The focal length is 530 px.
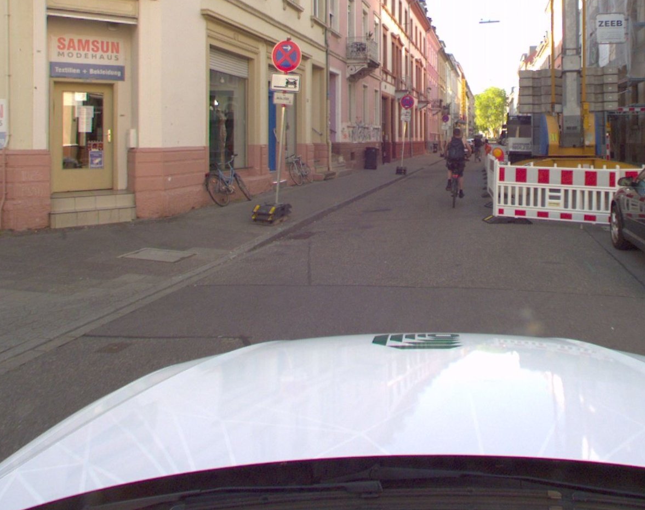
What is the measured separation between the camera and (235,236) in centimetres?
913

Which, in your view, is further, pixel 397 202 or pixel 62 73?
pixel 397 202

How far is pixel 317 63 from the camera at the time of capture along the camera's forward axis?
17702 mm

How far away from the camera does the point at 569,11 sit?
44.6 ft

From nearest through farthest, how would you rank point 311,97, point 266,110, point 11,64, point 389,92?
point 11,64 < point 266,110 < point 311,97 < point 389,92

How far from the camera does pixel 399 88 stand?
3284 centimetres

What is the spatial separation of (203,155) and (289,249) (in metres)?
4.23

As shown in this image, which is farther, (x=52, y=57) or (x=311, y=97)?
(x=311, y=97)

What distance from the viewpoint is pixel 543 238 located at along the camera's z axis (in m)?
7.98

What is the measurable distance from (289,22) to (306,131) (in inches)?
138

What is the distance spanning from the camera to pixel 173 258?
769cm

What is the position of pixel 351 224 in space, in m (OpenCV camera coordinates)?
(0.58, -0.56, 10.13)

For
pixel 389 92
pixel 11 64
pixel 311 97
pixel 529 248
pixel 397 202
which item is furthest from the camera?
pixel 389 92

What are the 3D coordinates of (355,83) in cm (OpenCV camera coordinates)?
(145, -738, 2265)

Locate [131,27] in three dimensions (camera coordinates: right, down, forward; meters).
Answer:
(-3.57, -4.22, 10.05)

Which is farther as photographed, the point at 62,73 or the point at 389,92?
the point at 389,92

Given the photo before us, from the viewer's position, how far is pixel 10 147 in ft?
30.1

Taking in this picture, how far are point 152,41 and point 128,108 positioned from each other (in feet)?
4.81

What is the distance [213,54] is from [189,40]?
1368 mm

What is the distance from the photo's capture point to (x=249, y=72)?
13.4 m

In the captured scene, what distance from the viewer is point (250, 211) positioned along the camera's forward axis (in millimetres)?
11013

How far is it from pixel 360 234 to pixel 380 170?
14.6 metres

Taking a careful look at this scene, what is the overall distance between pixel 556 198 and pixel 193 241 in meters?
9.19
